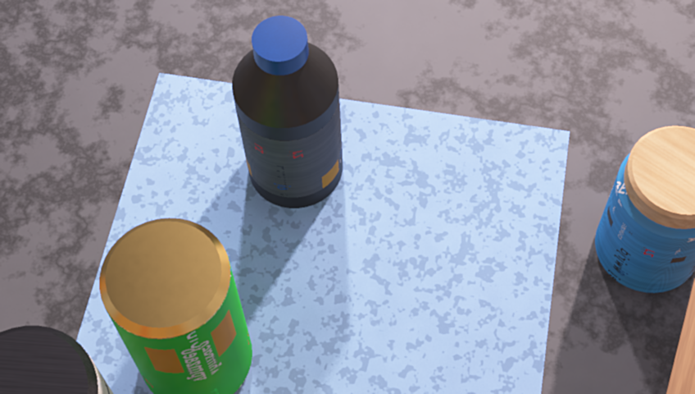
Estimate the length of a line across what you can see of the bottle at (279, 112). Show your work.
Actual size ~ 5.8 cm
Endpoints: (237, 115), (339, 108)
Size in the image = sqrt((339 - 237)**2 + (115 - 108)**2) = 102 px
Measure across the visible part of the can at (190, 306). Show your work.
Actual size ~ 6.4 cm
Endpoints: (116, 327), (237, 294)
Size in the image = sqrt((237 - 116)**2 + (327 - 294)**2) = 125 px
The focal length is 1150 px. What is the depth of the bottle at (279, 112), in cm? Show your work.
Distance = focal length * actual size / size in the image = 1150 * 5.8 / 102 = 65.4 cm
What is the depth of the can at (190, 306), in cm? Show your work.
Distance = focal length * actual size / size in the image = 1150 * 6.4 / 125 = 58.9 cm
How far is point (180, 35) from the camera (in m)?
0.79
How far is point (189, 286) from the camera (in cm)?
57.1
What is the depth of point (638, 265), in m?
0.66
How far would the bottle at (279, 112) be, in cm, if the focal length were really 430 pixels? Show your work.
Distance = focal length * actual size / size in the image = 430 * 5.8 / 102 = 24.5 cm
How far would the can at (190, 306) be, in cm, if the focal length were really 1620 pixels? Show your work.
Distance = focal length * actual size / size in the image = 1620 * 6.4 / 125 = 82.9 cm
